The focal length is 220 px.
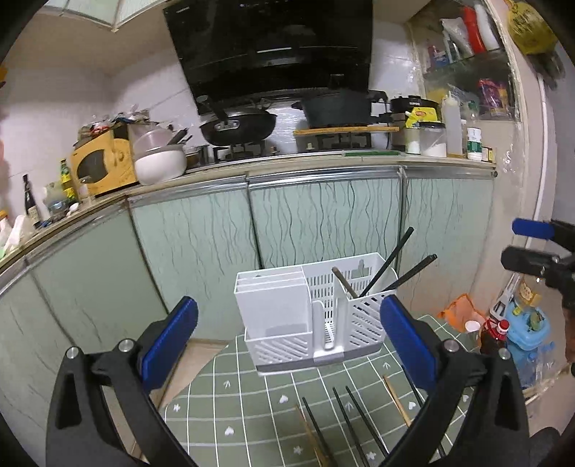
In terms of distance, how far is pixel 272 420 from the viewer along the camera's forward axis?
0.851 feet

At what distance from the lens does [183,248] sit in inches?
27.38

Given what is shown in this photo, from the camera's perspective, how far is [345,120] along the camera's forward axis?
0.730 meters

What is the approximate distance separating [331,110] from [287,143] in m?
0.412

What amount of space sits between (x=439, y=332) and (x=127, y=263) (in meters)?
0.931

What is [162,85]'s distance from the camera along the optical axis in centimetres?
95.6

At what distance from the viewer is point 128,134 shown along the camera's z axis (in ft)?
2.379

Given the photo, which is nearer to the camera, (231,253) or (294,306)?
(294,306)

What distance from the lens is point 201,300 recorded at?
2.555 ft

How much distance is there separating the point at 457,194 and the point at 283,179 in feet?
1.894

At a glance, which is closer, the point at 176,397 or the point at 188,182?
the point at 176,397

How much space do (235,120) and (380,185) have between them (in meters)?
0.530

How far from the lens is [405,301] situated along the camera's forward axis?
732 millimetres

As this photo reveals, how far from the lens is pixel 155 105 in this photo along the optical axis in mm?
1003

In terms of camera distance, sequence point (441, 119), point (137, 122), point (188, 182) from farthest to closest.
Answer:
point (137, 122) > point (441, 119) > point (188, 182)

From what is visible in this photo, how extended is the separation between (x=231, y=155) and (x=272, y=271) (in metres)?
0.610

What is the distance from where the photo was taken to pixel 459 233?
2.040ft

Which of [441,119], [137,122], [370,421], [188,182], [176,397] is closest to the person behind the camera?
[370,421]

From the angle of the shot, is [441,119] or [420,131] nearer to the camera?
[420,131]

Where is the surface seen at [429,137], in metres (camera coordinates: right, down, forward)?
(0.481, -0.327, 0.591)

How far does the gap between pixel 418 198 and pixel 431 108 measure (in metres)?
0.503

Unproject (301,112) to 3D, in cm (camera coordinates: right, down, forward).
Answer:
(7.4, -62.4, 103.1)

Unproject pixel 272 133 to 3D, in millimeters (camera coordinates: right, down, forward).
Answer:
(-77, -525, 1085)
